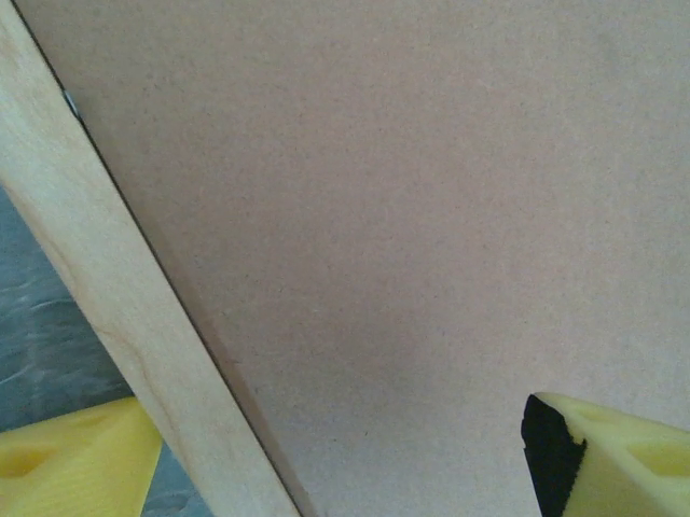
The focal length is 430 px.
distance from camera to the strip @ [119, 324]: 3.2 in
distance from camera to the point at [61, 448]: 2.7 in
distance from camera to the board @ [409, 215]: 4.7 in
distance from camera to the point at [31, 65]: 3.0 in
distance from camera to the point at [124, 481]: 3.0 in
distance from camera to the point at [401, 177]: 4.6 in
